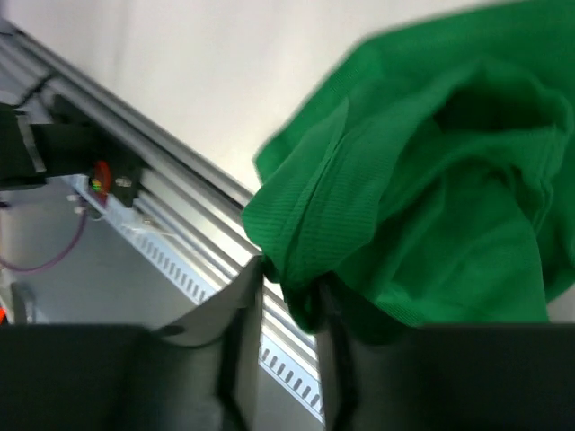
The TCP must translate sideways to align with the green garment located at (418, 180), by 60 millimetres to the right.
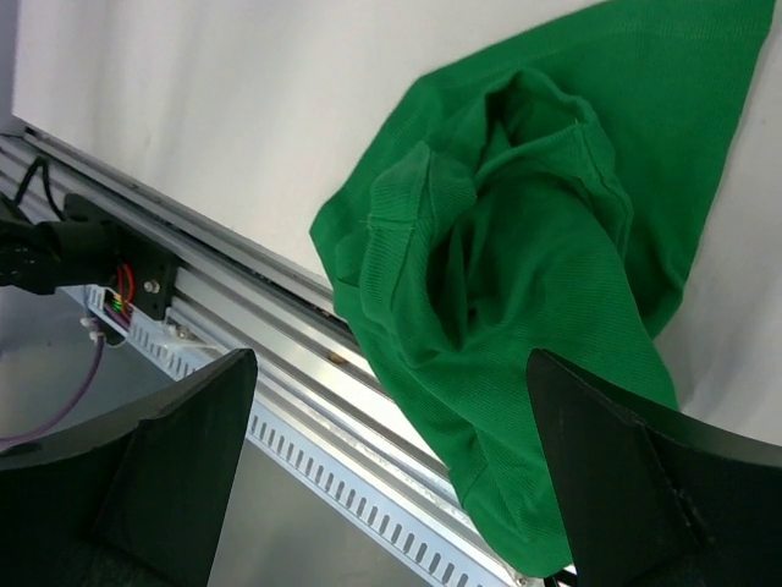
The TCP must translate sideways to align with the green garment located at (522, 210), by 63 millimetres to the right.
